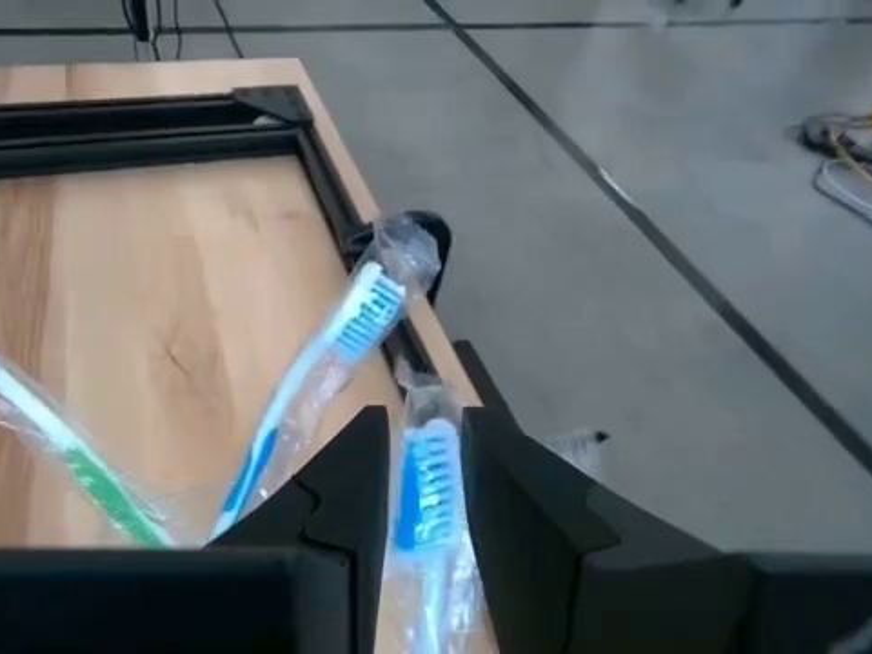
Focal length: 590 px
Let me know the depth of the toothbrush seen at (362,318).
0.180 metres, roughly.

Compared with the jaws, is the toothbrush seen at (362,318) on the left or the right?
The answer is left.

